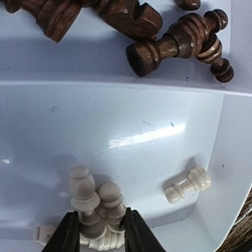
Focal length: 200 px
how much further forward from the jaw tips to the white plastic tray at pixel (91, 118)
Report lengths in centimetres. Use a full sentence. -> The forward offset of the white plastic tray at pixel (91, 118) from the gripper's fingertips along the gripper's axis is 2 cm.
